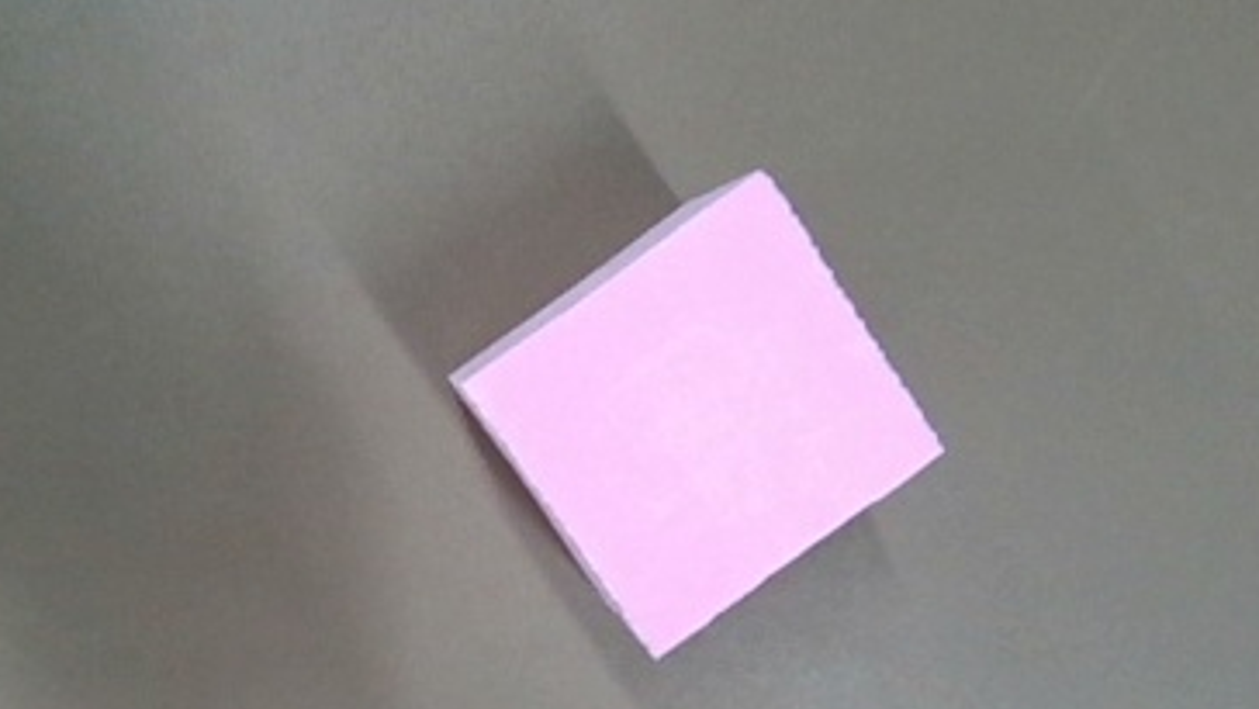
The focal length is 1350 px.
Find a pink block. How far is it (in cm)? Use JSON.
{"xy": [700, 406], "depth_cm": 23.1}
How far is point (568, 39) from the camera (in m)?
0.277
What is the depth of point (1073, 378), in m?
0.293
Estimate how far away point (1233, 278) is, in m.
0.291
